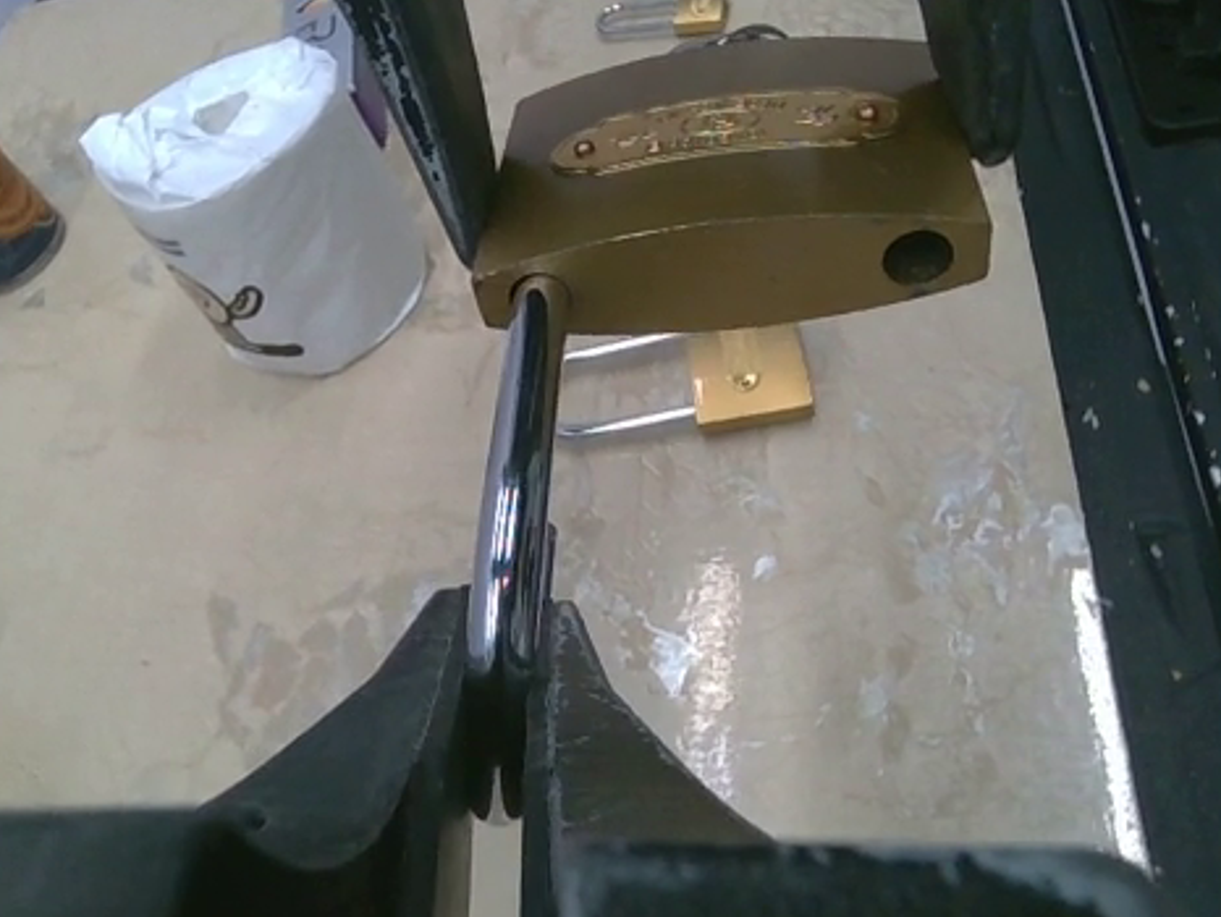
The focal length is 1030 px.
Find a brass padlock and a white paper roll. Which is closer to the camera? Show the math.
Brass padlock: at (766, 182), depth ≈ 13.1 cm
White paper roll: at (247, 168), depth ≈ 39.8 cm
Depths: 13.1 < 39.8
Answer: brass padlock
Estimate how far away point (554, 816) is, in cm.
7.3
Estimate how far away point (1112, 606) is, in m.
0.33
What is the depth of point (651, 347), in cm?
43.7
